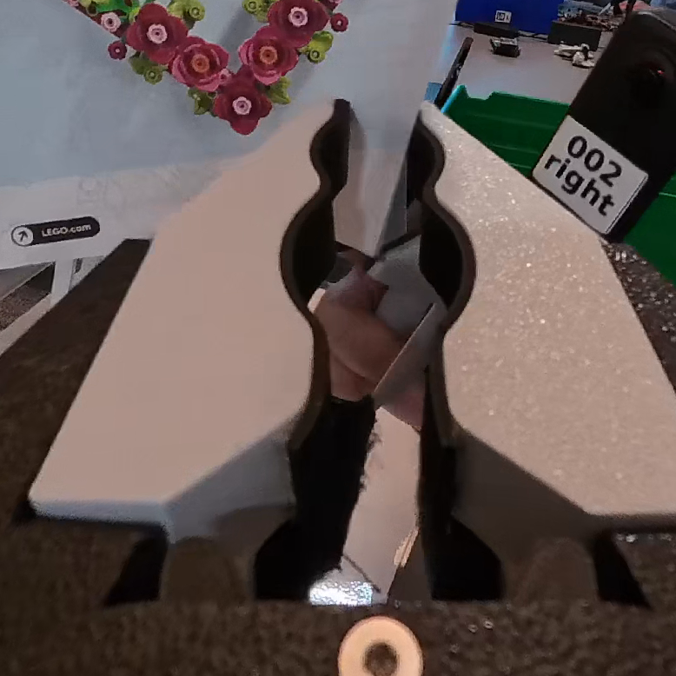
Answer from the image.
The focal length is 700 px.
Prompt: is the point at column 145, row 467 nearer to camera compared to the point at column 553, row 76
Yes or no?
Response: Yes.

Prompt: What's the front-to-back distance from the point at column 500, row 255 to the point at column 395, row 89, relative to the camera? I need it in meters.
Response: 0.035

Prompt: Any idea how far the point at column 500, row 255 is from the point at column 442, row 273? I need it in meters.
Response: 0.013

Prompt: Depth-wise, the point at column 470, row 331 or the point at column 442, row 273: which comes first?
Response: point at column 470, row 331

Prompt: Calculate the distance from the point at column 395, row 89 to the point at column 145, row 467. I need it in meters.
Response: 0.086

